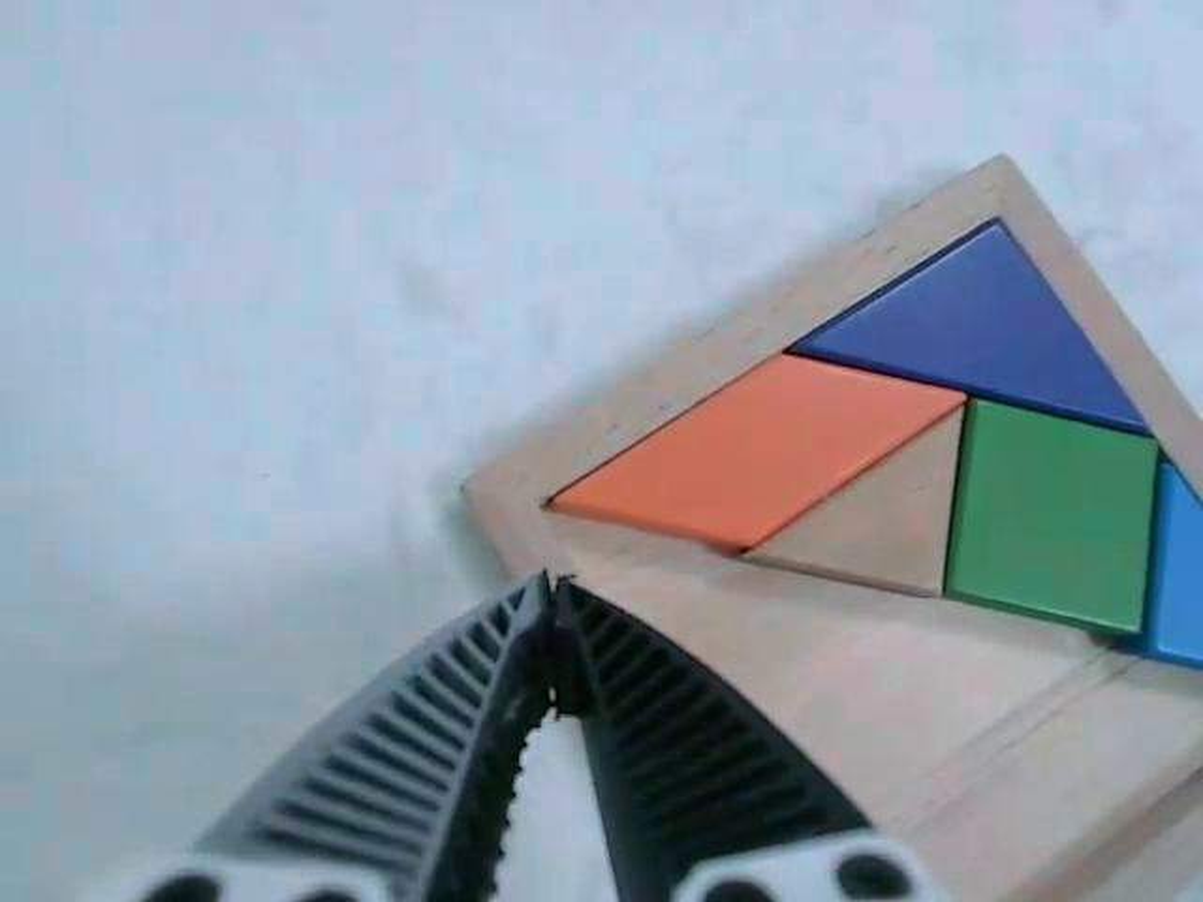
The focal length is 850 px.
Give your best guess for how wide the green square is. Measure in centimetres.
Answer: 3.5 cm.
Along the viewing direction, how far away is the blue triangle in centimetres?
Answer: 15.2 cm.
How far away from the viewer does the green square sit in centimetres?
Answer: 14.6 cm.
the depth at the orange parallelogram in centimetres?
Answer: 14.5 cm.
